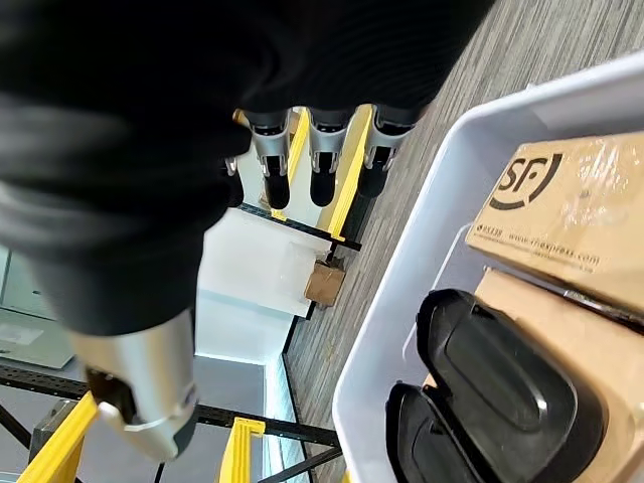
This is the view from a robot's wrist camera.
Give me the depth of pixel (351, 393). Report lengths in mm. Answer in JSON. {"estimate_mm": 540}
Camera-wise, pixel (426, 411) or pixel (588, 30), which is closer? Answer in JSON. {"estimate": "pixel (426, 411)"}
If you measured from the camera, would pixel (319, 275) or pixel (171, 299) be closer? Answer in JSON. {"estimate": "pixel (171, 299)"}
